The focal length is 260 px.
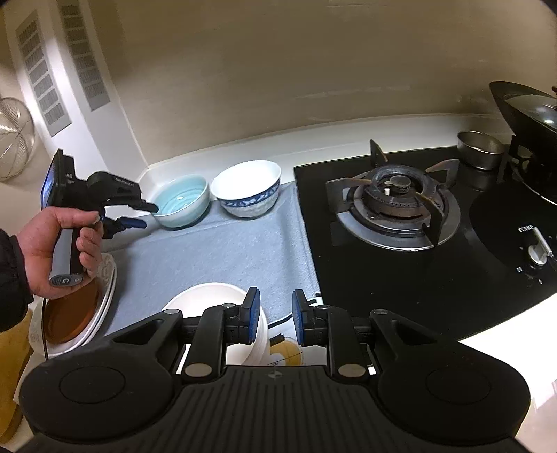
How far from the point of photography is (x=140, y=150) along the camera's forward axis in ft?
1.918

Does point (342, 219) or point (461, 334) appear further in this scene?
point (342, 219)

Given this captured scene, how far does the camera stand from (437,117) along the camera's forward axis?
1.711ft

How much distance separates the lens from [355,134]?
55.6 centimetres

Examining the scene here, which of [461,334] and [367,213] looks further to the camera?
[367,213]

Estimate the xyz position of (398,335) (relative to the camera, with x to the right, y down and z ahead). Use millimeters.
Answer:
(38, 31, 69)

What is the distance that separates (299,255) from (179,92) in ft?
1.513

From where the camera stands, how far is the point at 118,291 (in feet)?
1.212

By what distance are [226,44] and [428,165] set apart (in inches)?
19.14

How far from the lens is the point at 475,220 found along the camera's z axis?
319 millimetres

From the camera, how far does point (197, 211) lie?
1.417 feet

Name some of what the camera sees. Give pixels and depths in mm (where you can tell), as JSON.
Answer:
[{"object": "turquoise bowl", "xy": [182, 201]}, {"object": "grey mat", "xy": [216, 254], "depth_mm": 384}, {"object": "white bowl", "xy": [209, 296]}, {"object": "gas hob", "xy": [400, 206], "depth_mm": 329}, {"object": "blue-patterned bowl", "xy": [249, 190]}]

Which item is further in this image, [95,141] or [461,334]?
[95,141]

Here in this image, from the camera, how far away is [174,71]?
46.7cm

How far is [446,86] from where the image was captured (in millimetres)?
473

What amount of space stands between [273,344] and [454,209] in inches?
13.42

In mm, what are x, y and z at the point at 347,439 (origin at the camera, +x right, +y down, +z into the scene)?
(14, 38, 36)

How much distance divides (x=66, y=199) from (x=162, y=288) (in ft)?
0.623
